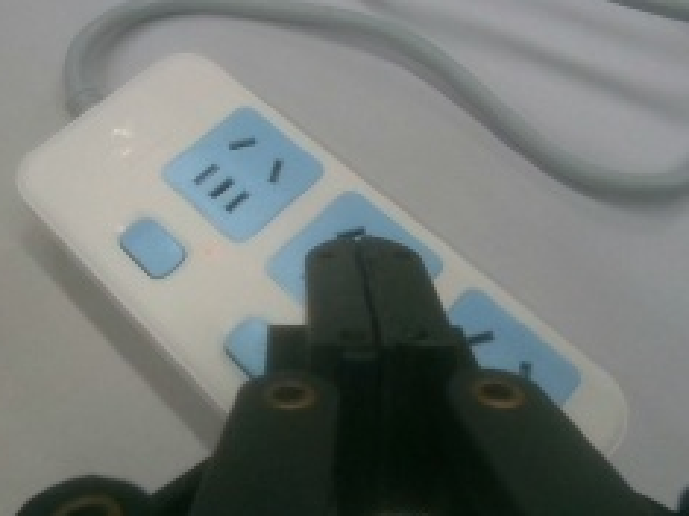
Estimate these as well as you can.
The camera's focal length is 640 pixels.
Which is closest to the camera between pixel <658, 192> and pixel <101, 282>? Tell me briefly.

Pixel <101, 282> sits closer.

Can you tell how far pixel <45, 508> is from the camera? Use millimeters. Tell me briefly.

The camera is 58 mm from pixel <45, 508>.

depth from camera for pixel <385, 265>
Use millimeters. Tell me briefly.

112 mm or so.

Find the depth of pixel <417, 376>. Use millimeters. Tell me briefly.

It's 83 mm away.

Is pixel <655, 432> more in the foreground than pixel <288, 10>?

yes

distance from pixel <658, 192> to pixel <655, 432>? Use millimeters. Tell me briefly.

I get 79 mm.

